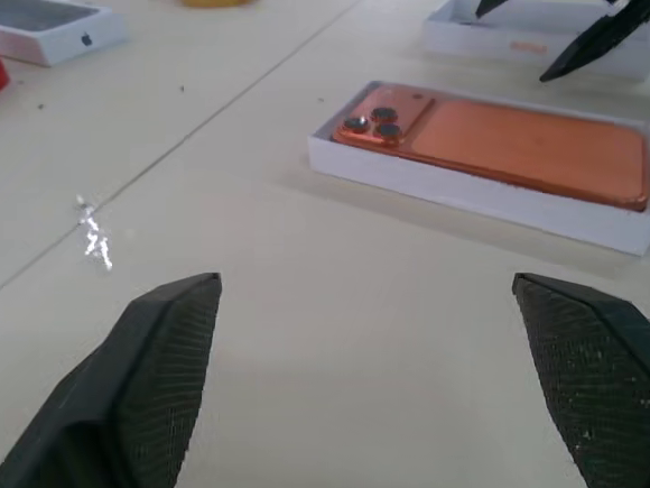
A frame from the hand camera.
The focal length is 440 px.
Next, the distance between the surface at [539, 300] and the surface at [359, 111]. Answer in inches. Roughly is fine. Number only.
8

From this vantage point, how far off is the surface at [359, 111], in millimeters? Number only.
272

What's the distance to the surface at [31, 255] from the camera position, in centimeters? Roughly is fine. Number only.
23

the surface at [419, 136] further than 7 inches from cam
yes

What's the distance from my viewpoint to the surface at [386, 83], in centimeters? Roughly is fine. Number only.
30

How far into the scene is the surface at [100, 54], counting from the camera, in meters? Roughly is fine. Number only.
0.46

